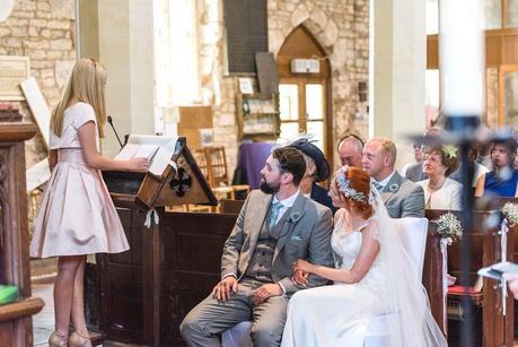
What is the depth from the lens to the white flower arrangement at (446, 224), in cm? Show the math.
Opposite edges: (448, 211), (448, 238)
True span across the line of sight ≈ 14.6 cm
Span in pixels = 238 - 211 = 27 px
Focal length ≈ 840 px
Depth = focal length * true span / span in pixels = 840 * 14.6 / 27 = 454.2 cm
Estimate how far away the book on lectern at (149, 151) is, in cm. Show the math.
Opposite edges: (115, 156), (172, 156)
True span across the line of sight ≈ 33.4 cm
Span in pixels = 172 - 115 = 57 px
Depth = focal length * true span / span in pixels = 840 * 33.4 / 57 = 492.2 cm
